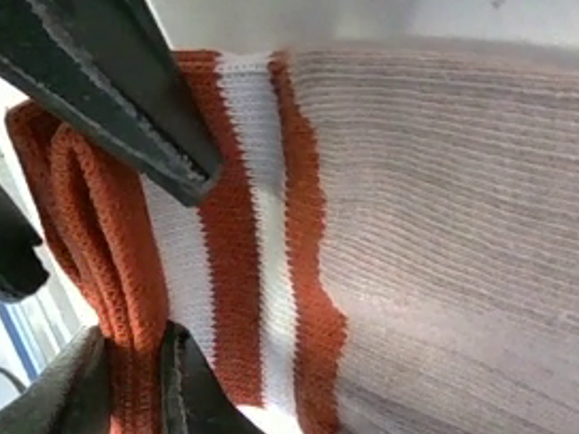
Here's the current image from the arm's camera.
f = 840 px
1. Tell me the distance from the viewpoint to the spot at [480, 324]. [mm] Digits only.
109
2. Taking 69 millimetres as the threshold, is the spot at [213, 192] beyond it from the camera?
Yes
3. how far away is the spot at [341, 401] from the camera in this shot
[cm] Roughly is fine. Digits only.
14
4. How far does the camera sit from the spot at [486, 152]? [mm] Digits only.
96
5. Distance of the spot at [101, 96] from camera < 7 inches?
Yes
